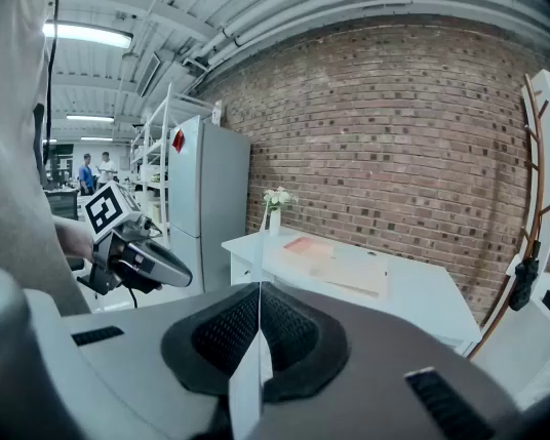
From the camera, how far is the spot at pixel (233,152)?
=> 1.169 m
Tell me the distance from the viewpoint to the spot at pixel (230,152).
=> 1.141 m
The spot at pixel (301,92) — depth?
=> 1.033 m
Check: the spot at pixel (267,68) nearer than 0.6 m to camera?
=> nope
I want to know how far the spot at pixel (272,160) is from the camera.
=> 1.295 m
Depth to the spot at pixel (232,215), please.
=> 1.316 m
Give me the depth of the spot at pixel (295,212).
=> 1.251 m
